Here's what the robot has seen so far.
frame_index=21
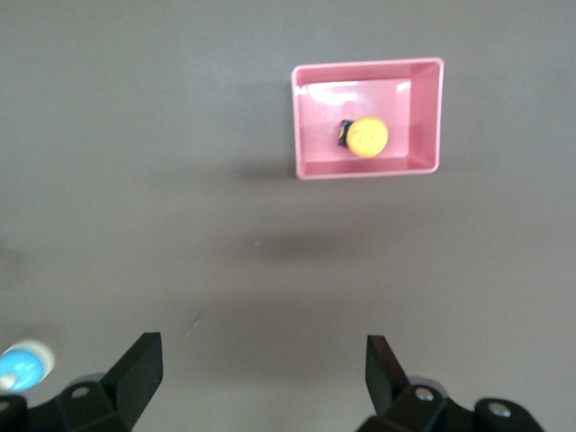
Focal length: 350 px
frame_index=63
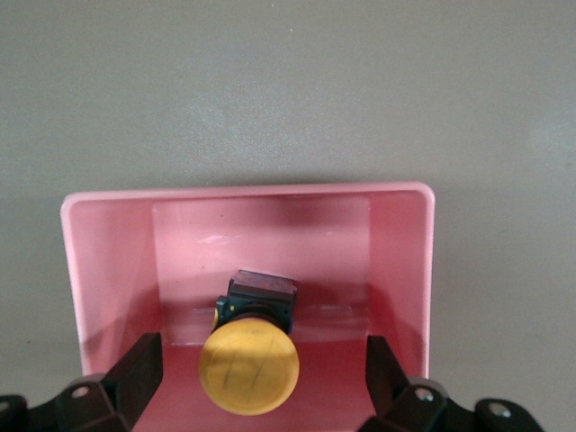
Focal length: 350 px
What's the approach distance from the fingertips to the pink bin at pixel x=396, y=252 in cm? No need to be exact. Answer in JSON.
{"value_cm": 1}
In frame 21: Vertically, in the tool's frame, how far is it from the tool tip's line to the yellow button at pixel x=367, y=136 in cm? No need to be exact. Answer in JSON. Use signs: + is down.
{"down_cm": -12}
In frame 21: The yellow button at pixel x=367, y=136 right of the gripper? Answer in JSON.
{"value": true}
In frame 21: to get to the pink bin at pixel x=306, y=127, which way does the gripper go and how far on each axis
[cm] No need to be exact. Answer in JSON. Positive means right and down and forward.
{"right_cm": 3, "down_cm": -14, "forward_cm": 26}
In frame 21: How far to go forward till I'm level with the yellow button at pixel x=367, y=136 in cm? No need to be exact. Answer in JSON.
{"value_cm": 18}
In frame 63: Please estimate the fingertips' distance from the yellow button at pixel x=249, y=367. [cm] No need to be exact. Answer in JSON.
{"value_cm": 3}
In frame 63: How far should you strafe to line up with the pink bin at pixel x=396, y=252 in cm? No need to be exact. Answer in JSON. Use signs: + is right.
{"right_cm": 6}
